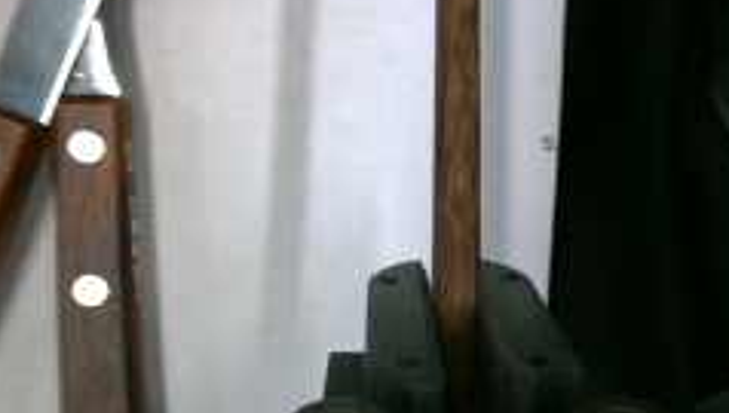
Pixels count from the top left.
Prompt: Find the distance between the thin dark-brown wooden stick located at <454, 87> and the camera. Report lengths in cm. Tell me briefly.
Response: Maybe 9.6 centimeters.

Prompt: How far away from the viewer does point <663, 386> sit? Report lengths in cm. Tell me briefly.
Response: Estimated at 18.5 centimeters.

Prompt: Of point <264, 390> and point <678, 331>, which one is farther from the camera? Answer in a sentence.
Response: I'd go with point <678, 331>.

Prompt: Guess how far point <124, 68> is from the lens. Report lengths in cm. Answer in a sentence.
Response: I'd estimate 13.8 centimeters.

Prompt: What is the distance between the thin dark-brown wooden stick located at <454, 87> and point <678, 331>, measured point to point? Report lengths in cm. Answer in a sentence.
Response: It comes to 13.4 centimeters.

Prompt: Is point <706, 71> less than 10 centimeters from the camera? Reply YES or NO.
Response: NO

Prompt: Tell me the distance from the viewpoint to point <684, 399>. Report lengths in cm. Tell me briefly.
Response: Estimated at 18.5 centimeters.

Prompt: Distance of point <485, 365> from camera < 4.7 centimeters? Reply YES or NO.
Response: NO

